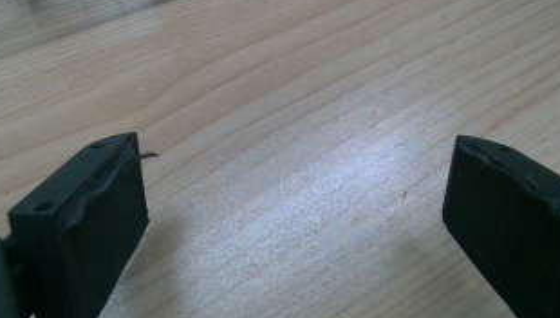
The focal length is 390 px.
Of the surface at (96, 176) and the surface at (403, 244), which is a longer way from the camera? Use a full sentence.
From the camera's viewpoint, the farther of the surface at (96, 176) and the surface at (403, 244) is the surface at (403, 244).

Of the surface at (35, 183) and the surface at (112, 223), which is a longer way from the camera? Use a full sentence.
From the camera's viewpoint, the farther of the surface at (35, 183) and the surface at (112, 223) is the surface at (35, 183).

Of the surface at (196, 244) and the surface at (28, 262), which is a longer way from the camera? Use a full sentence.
From the camera's viewpoint, the farther of the surface at (196, 244) and the surface at (28, 262) is the surface at (196, 244).

